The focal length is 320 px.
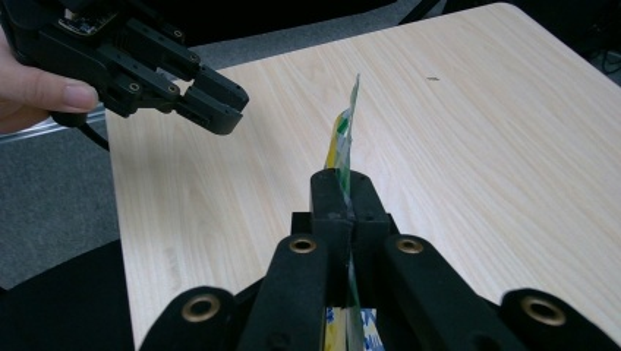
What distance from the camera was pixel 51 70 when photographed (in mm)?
175

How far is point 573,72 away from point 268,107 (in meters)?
0.401

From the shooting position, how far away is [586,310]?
0.860 feet

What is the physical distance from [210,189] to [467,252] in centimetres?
24.6

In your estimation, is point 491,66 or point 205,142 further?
point 491,66

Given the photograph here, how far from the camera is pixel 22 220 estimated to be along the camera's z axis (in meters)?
0.937

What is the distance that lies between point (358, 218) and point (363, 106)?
12.17 inches

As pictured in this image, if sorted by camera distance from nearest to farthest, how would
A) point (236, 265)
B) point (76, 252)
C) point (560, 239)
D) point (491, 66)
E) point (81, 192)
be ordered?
1. point (236, 265)
2. point (560, 239)
3. point (491, 66)
4. point (76, 252)
5. point (81, 192)

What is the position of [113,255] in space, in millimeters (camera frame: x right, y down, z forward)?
(-226, 92, 363)

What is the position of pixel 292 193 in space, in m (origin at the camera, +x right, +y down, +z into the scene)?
(-0.017, 0.018, 0.309)

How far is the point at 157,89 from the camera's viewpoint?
19.2 cm

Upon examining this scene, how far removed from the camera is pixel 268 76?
15.38 inches

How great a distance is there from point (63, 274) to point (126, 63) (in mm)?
288

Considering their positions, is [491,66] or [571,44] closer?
[491,66]

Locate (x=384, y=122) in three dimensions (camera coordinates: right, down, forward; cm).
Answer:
(8.4, -6.0, 35.9)

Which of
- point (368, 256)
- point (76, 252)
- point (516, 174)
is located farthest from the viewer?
point (76, 252)

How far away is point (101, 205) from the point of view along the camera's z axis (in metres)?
0.968

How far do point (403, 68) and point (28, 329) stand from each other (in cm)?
49.7

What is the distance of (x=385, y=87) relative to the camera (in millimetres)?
388

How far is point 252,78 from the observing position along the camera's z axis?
0.389m

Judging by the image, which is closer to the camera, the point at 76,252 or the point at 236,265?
the point at 236,265

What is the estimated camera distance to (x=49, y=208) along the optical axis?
0.956 m

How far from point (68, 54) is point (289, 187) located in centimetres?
19.5
